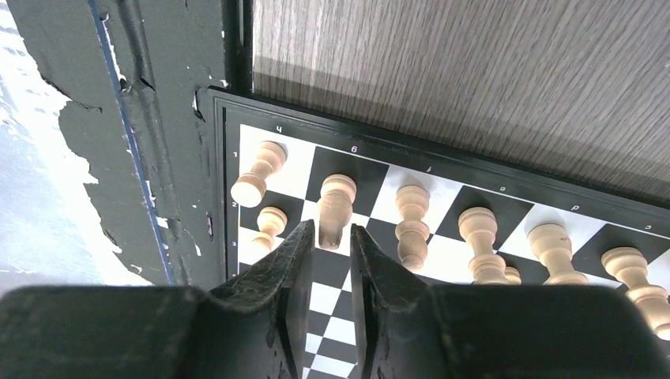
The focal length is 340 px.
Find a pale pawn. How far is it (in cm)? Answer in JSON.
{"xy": [412, 197], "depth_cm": 16.1}
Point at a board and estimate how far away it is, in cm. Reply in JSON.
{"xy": [387, 159], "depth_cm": 15.7}
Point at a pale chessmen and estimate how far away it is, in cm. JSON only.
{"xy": [247, 191], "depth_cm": 14.1}
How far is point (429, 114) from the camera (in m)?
0.161
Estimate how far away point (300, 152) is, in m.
0.162
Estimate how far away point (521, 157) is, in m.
0.168
